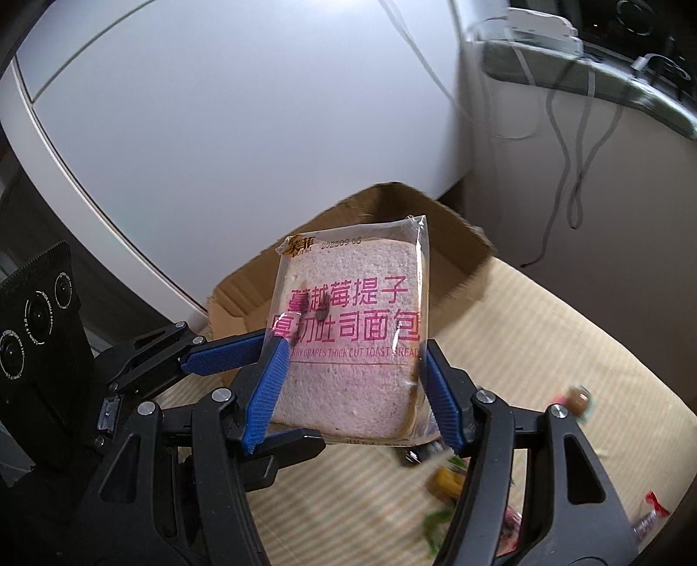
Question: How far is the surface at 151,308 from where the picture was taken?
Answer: 11.3 in

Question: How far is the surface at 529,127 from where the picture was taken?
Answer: 14.5 in

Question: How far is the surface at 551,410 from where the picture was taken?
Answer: 2.3 in

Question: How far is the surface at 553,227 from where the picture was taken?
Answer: 18.1 in

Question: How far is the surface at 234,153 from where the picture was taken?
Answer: 10.3 in

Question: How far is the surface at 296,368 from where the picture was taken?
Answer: 4.5 in

